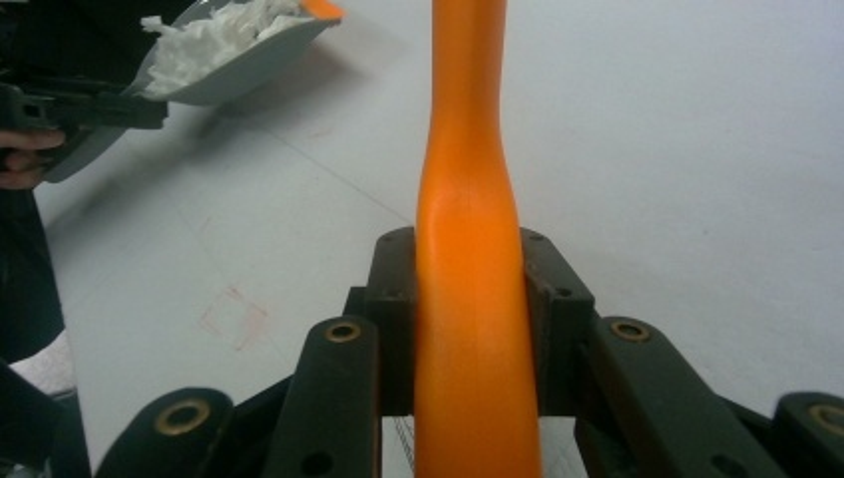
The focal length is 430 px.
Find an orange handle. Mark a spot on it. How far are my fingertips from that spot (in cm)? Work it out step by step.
Where the fingertips would meet: at (455, 263), depth: about 11.2 cm
Orange handle: at (476, 387), depth: about 7.3 cm
Ahead = object depth - fingertip depth = 7.3 - 11.2 = -3.9 cm
Right of the fingertips: about 0.1 cm
Down from the fingertips: about 1.9 cm
Straight-line distance = sqrt(ahead^2 + right^2 + down^2) = sqrt((-3.9)^2 + 0.1^2 + 1.9^2) = 4.3 cm
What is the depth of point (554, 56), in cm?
25.9
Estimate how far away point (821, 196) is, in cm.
16.0
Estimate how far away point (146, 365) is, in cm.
24.5
